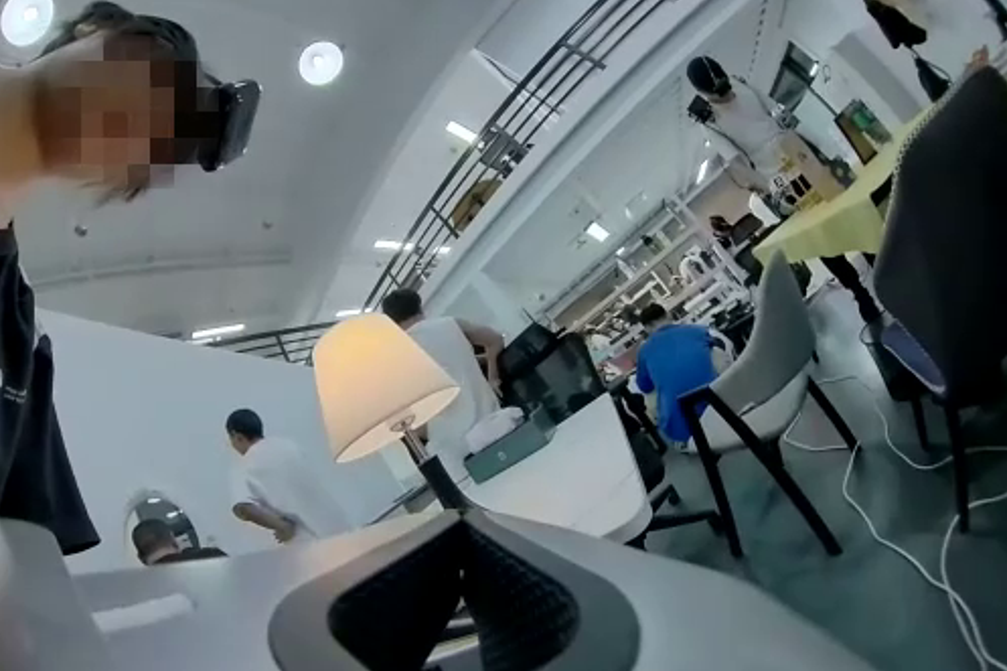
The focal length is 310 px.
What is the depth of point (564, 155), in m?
2.571
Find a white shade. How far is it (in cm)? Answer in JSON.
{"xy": [377, 378], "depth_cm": 36.6}
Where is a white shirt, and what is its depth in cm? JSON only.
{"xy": [278, 479], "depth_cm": 109.9}
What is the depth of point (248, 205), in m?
3.705
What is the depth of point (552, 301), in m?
3.504
